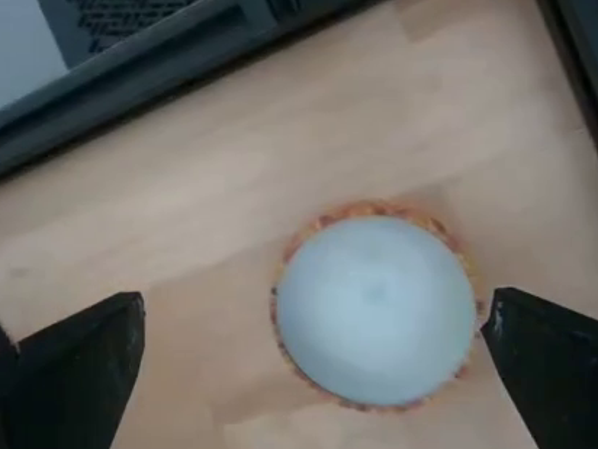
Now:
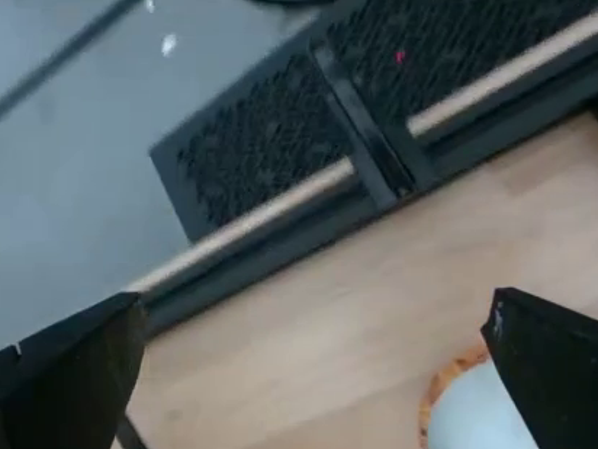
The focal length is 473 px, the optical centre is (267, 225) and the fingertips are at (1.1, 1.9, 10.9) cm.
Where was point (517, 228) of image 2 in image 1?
[408, 80]
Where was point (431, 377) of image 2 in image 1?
[293, 234]
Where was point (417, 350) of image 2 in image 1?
[285, 208]
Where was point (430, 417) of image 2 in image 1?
[282, 275]
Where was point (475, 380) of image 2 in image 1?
[334, 237]
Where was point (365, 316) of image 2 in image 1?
[233, 168]
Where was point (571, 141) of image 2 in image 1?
out of view
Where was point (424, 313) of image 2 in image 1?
[297, 167]
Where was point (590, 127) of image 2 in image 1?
out of view
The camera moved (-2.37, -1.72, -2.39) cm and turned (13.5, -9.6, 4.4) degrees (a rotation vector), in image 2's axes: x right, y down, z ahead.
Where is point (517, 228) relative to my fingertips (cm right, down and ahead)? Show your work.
In image 1: (408, 80)
Lens distortion: small
With the camera's turn undone = (408, 80) rotated by (-13.5, 9.6, -4.4) degrees = (483, 177)
Disparity in y = 177 − 228 = -51 px
Pixels from centre = 177 − 225 = -48 px
Depth = (focal length × move down − pixels from centre × move ahead) / disparity = (473 × (-1.72) − (-48) × (-2.39)) / (-51) = (-813.56 − 114.72) / (-51) = -928.28 / (-51) = 18.2 cm
Right of the camera = (x − centre x) × depth / focal length = (517 − 267) × 18.2 / 473 = 9.6 cm
Down from the camera = (y − centre y) × depth / focal length = (228 − 225) × 18.2 / 473 = 0.1 cm
From the fingertips = (right, down, depth) − fingertips = (9.6, 0.1, 18.2) − (1.1, 1.9, 10.9) = (8.5, -1.8, 7.3) cm
Between the fingers? no
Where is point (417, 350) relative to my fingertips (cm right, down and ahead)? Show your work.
In image 1: (285, 208)
Lens distortion: small
With the camera's turn undone = (285, 208) rotated by (-13.5, 9.6, -4.4) degrees = (370, 317)
Disparity in x = 370 − 417 = -47 px
Pixels from centre = 370 − 267 = 103 px
Depth = (focal length × move right − pixels from centre × move ahead) / disparity = (473 × (-2.37) − 103 × (-2.39)) / (-47) = (-1121.01 − (-246.17)) / (-47) = -874.84 / (-47) = 18.6 cm
Right of the camera = (x − centre x) × depth / focal length = (417 − 267) × 18.6 / 473 = 5.9 cm
Down from the camera = (y − centre y) × depth / focal length = (350 − 225) × 18.6 / 473 = 4.9 cm
From the fingertips = (right, down, depth) − fingertips = (5.9, 4.9, 18.6) − (1.1, 1.9, 10.9) = (4.8, 3.0, 7.7) cm
Between the fingers? no
